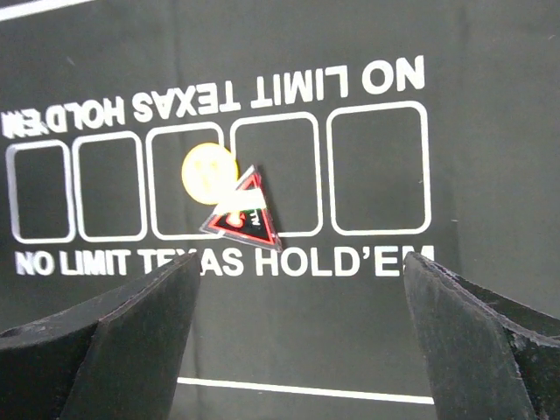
Prompt: Estimate the camera's range to the point at (90, 271). In cm, please. Reply in plain English.
Response: It's roughly 36.0 cm from the lens.

Prompt: Depth of the point at (179, 138) from the viewer in cm? Reply in plain English.
Response: The depth is 32.5 cm.

Prompt: What's the depth to the point at (388, 54) in cm? Reply in plain English.
Response: I'd estimate 27.0 cm.

Prompt: Any idea how far the point at (388, 54) is from the point at (90, 271) in cm? Reply in plain English.
Response: approx 31.7 cm

Prompt: Could you check which is nearer to the camera, the point at (374, 257) or the point at (226, 355)? Reply in plain English.
Response: The point at (374, 257) is nearer the lens.

Prompt: From the camera's point of view, how much farther is the point at (56, 39) than the point at (410, 234) in cm? Reply in plain English.
Response: 9.0 cm, approximately.

